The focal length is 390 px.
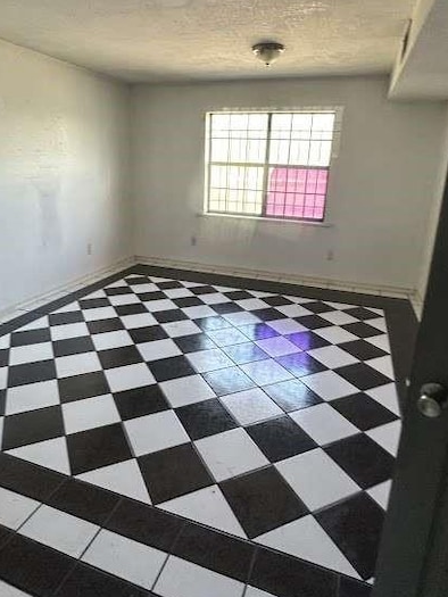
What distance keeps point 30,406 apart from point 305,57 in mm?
3492

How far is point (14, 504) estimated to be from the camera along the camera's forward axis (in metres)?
1.70

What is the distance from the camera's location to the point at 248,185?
484 centimetres

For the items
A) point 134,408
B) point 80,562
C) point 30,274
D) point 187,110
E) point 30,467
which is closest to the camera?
point 80,562

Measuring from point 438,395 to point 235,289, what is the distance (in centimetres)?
360

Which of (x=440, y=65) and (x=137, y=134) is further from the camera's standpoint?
(x=137, y=134)

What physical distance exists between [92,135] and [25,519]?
3839 mm

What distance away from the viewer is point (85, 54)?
10.9 feet

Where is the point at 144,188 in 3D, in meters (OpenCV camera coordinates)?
(-1.09, -1.54, 5.17)

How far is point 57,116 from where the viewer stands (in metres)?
3.68

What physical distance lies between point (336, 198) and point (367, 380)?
2.46 metres

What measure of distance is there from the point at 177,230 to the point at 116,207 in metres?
0.86

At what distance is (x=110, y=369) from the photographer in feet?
8.99

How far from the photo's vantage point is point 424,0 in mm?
1759

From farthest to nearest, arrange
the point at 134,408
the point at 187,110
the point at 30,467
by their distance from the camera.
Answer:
the point at 187,110, the point at 134,408, the point at 30,467

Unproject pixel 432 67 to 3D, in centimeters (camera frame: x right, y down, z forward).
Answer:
(141, -157, 254)

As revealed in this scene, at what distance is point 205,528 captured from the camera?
165cm

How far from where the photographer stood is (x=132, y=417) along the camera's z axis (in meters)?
2.27

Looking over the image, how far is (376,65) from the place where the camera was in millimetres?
3517

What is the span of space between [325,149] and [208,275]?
2.06 metres

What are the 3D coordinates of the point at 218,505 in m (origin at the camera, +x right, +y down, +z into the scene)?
(-0.03, 0.88, 1.76)

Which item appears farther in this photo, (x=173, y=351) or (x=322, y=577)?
(x=173, y=351)

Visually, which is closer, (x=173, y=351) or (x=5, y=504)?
(x=5, y=504)
